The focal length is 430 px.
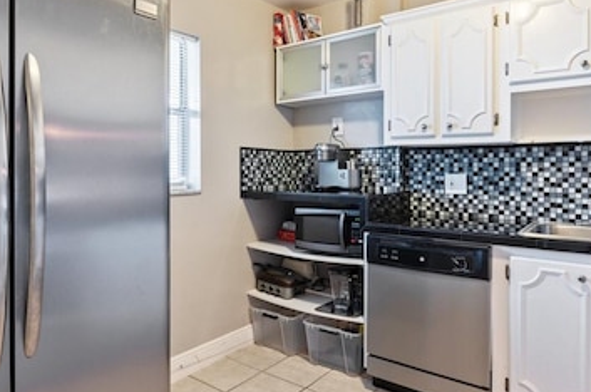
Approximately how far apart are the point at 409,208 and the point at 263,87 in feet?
4.34

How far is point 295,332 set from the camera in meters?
2.91

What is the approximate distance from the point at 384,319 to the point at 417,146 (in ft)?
3.41

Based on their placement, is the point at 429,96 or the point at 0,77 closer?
the point at 0,77

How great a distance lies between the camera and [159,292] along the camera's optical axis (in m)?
1.34

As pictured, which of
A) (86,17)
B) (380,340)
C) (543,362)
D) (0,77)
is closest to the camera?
(0,77)

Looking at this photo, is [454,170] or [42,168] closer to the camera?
[42,168]

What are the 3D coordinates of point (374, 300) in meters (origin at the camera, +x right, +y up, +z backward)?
(0.42, -0.56, -2.43)

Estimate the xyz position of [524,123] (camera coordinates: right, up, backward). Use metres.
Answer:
(1.25, 0.41, -2.46)

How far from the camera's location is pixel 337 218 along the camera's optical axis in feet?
8.70

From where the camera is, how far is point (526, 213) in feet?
8.24

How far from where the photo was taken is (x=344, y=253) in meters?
2.64

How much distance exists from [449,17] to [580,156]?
999 millimetres

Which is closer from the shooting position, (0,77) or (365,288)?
(0,77)

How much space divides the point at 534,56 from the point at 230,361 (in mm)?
2448

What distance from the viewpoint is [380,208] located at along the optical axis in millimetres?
2605

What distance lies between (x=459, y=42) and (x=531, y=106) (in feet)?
1.76

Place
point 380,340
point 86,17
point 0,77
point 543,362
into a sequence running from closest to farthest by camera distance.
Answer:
point 0,77, point 86,17, point 543,362, point 380,340

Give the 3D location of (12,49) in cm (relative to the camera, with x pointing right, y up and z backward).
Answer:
(-67, 35, -97)

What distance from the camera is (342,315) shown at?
264 cm

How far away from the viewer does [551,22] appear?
214 centimetres

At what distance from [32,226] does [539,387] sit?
2143 millimetres

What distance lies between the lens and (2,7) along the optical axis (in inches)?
37.3
